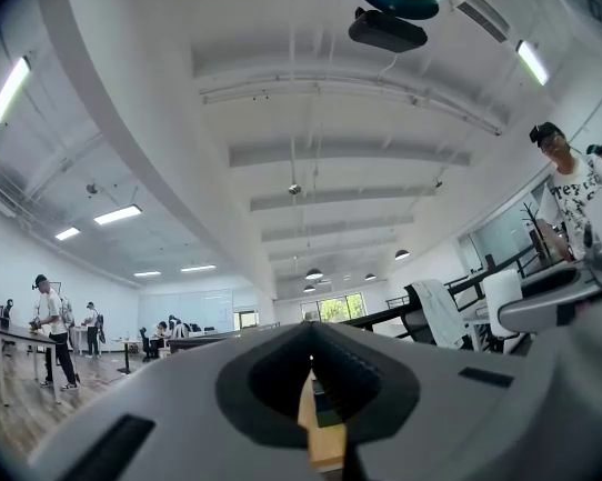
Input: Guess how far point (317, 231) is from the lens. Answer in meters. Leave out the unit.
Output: 4.64
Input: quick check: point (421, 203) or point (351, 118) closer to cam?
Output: point (351, 118)
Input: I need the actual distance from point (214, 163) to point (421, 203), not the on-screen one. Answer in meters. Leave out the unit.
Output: 5.16
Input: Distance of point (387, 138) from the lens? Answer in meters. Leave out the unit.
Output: 2.49
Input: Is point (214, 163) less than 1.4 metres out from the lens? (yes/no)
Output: No.
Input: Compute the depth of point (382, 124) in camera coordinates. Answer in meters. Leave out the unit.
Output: 2.27
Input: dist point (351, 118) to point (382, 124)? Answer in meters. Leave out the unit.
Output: 0.58
